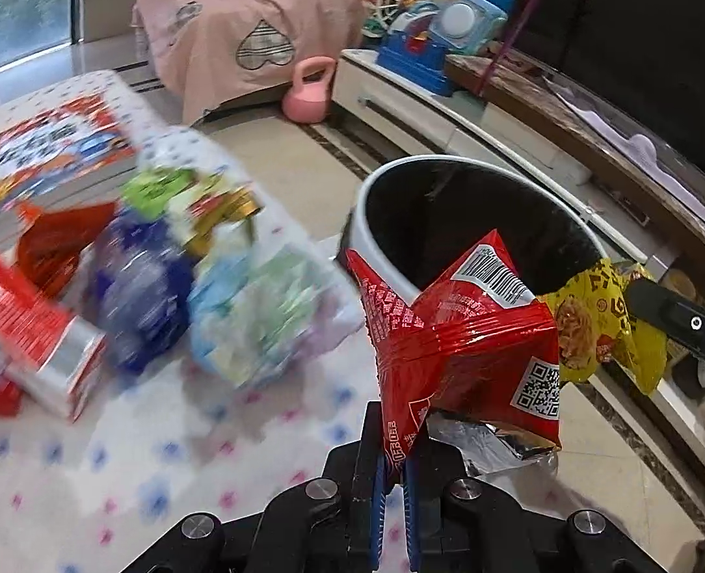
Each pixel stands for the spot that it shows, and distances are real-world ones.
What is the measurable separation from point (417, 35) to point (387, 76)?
170mm

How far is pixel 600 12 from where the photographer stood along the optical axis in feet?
2.305

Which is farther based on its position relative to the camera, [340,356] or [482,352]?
[340,356]

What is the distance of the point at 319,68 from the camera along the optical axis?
131.7cm

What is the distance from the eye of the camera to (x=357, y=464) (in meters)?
0.086

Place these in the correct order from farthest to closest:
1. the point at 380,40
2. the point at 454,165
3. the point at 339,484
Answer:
the point at 380,40 → the point at 454,165 → the point at 339,484

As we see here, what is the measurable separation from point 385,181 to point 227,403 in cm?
19.8

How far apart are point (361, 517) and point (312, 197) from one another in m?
1.093

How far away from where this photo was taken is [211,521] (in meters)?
0.066

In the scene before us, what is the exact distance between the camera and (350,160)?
4.238 ft

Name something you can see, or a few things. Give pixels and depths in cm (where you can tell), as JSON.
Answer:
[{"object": "picture book", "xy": [47, 153]}, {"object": "red snack bag", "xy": [461, 338], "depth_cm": 8.5}, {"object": "yellow packet", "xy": [593, 326], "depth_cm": 14.6}, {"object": "pale crumpled wrapper", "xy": [258, 315], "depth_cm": 15.9}, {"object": "blue wrapper", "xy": [138, 296], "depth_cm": 17.2}, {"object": "bin", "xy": [401, 195], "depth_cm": 32.4}]

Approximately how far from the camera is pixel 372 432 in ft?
0.319

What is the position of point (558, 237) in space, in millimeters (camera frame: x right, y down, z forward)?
(177, -45, 314)

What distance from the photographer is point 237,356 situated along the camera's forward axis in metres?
0.158

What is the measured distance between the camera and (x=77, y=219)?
0.169 metres

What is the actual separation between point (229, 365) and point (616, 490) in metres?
0.863

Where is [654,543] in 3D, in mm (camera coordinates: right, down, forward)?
(640, 550, 542)

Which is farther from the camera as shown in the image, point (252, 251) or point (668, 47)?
point (668, 47)
